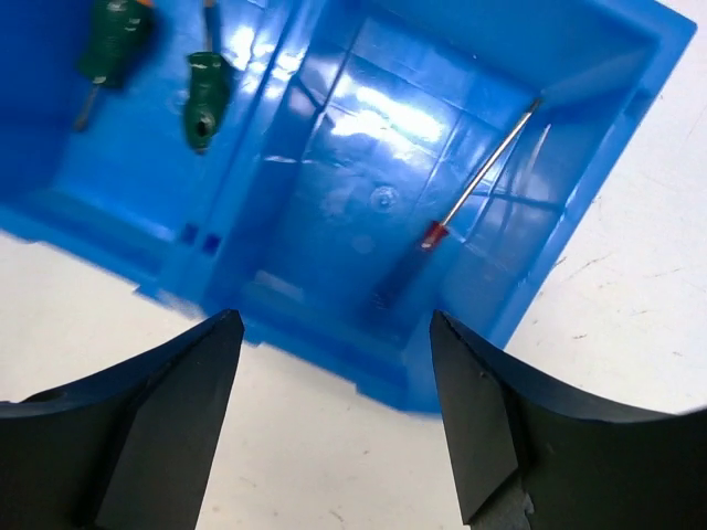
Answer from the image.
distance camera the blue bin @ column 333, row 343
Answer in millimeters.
284 mm or so.
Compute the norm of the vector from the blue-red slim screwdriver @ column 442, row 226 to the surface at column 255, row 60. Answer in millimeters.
Somewhere around 166 mm.
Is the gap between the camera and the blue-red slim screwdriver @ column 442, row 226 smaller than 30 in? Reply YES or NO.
YES
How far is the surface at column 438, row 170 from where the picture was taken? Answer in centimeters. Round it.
Around 29 cm.
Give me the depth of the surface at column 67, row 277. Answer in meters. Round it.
The surface at column 67, row 277 sits about 0.32 m away.
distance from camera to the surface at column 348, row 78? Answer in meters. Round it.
Roughly 0.27 m.
